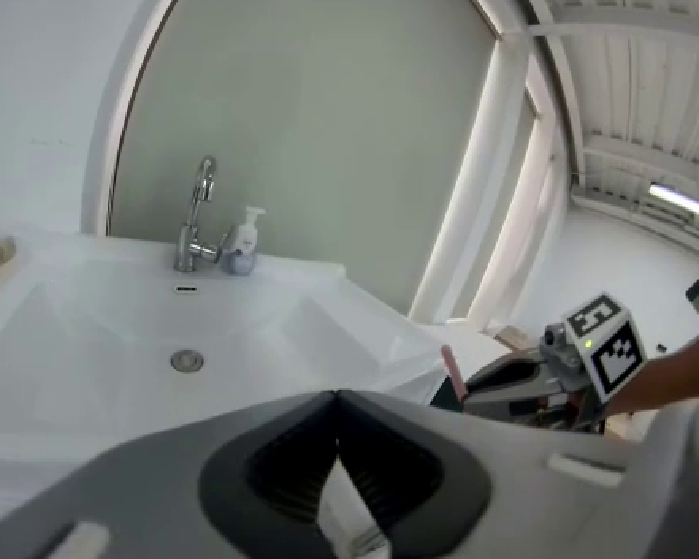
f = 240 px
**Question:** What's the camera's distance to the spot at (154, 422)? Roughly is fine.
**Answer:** 27 cm

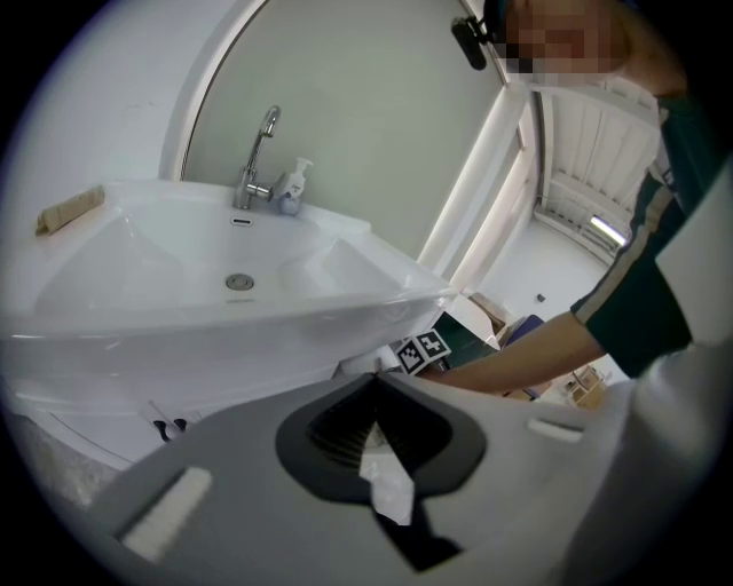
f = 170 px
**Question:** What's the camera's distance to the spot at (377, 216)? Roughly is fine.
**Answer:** 94 cm

